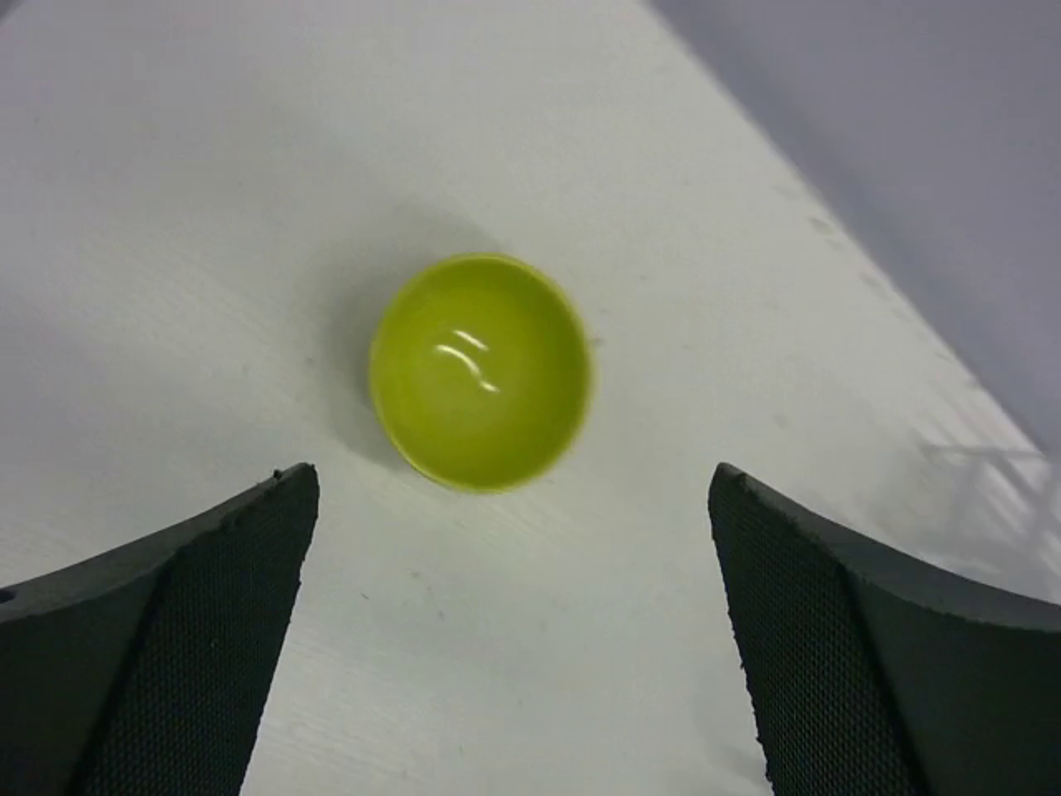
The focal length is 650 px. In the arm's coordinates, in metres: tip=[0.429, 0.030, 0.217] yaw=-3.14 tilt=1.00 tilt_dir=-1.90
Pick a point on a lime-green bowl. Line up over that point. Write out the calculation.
Lime-green bowl: at (481, 368)
Where the gripper would land: (338, 478)
Error right in the picture ≈ 0.067 m
Error up in the picture ≈ 0.057 m
Picture right, in the arm's axes = (cos(yaw), sin(yaw)) = (cos(-3.14), sin(-3.14)) = (-1.000, -0.002)
Picture up, in the arm's axes = (-sin(yaw), cos(yaw)) = (0.002, -1.000)
Move = error right * picture right + error up * picture up = 0.067 * (-1.000, -0.002) + 0.057 * (0.002, -1.000) = (-0.067, -0.057) m
New position = tip + move = (0.429, 0.030) + (-0.067, -0.057) = (0.362, -0.027) m
Length of the move = sqrt((-0.067)^2 + (-0.057)^2) = 0.088 m
Lined up to begin with (within 0.02 m)? 0.088 >= 0.02, so no
